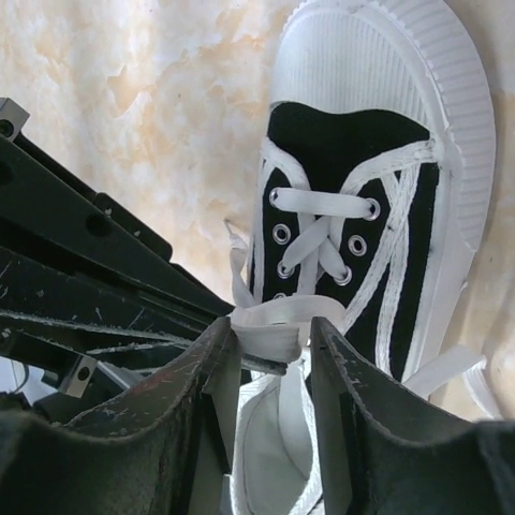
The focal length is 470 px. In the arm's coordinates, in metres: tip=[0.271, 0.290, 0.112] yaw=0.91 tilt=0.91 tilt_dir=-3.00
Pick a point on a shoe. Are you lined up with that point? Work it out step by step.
Shoe: pixel (380, 142)
Where the gripper would land, going straight down: (300, 312)
Offset right in the picture ≈ 0.003 m
Offset up in the picture ≈ 0.055 m
Picture right, in the arm's axes = (cos(yaw), sin(yaw)) = (cos(0.91), sin(0.91)) = (0.614, 0.790)
Picture up, in the arm's axes = (-sin(yaw), cos(yaw)) = (-0.790, 0.614)
Move = offset right × picture right + offset up × picture up = 0.003 × (0.614, 0.790) + 0.055 × (-0.790, 0.614) = (-0.042, 0.036) m
Target = tip + move = (0.271, 0.290) + (-0.042, 0.036) = (0.229, 0.326) m
Distance to move = √((-0.042)² + 0.036²) = 0.055 m
Lined up (within 0.02 m)? 0.055 ≥ 0.02, so no
